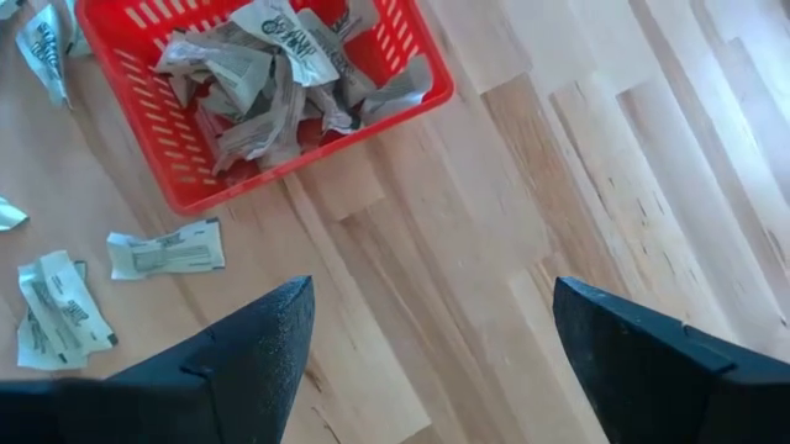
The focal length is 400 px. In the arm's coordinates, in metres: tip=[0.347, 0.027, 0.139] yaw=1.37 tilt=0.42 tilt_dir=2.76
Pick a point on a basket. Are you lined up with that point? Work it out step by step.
Basket: pixel (198, 173)
Where the gripper would land: (398, 263)
Error right in the image ≈ -0.113 m
Error up in the image ≈ 0.050 m
Image right, in the arm's axes = (cos(yaw), sin(yaw)) = (cos(1.37), sin(1.37)) = (0.199, 0.980)
Image up, in the arm's axes = (-sin(yaw), cos(yaw)) = (-0.980, 0.199)
Move = error right × image right + error up × image up = -0.113 × (0.199, 0.980) + 0.050 × (-0.980, 0.199) = (-0.071, -0.101) m
New position = tip + move = (0.347, 0.027) + (-0.071, -0.101) = (0.276, -0.074) m
Length of the move = √((-0.071)² + (-0.101)²) = 0.123 m
Lined up (within 0.02 m)? 0.123 ≥ 0.02, so no
